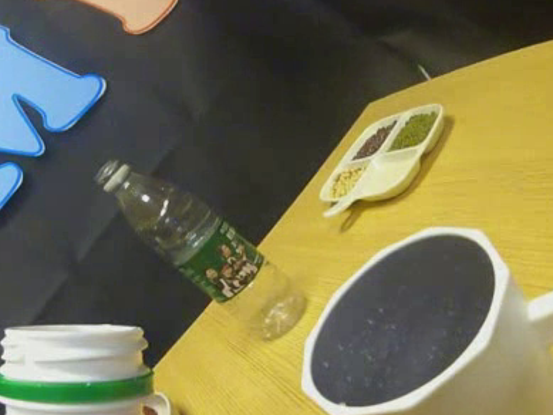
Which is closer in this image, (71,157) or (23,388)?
(23,388)

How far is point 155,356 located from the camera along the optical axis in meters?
0.70

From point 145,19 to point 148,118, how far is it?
27.6 centimetres

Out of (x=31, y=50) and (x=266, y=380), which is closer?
(x=266, y=380)

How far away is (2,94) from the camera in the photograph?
741 mm

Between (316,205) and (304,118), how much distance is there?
0.34m

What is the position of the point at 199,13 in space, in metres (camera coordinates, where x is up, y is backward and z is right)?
(0.487, -0.933, -0.110)

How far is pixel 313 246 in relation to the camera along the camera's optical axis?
533mm

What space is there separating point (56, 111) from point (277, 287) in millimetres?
610

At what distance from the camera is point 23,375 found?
76mm

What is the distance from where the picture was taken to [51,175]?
732mm

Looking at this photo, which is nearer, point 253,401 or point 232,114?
point 253,401

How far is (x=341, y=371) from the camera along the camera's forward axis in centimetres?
14.4

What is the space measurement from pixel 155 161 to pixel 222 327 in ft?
1.37

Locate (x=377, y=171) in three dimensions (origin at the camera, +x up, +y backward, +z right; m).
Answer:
(0.051, -0.517, 0.115)

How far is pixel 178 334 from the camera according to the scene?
2.405 ft

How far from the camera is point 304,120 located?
3.128ft
